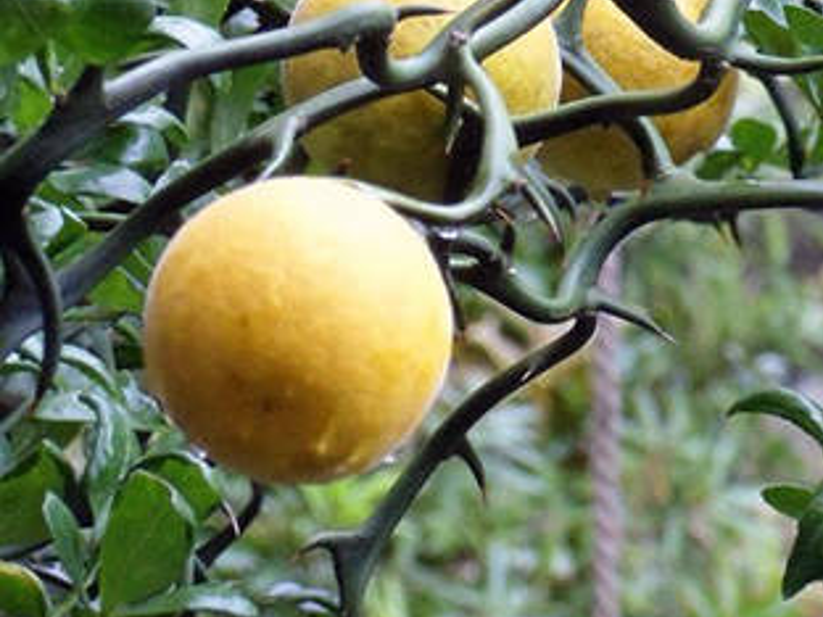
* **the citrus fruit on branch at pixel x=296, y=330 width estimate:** 0.041 metres
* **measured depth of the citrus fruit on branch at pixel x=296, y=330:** 0.432 metres
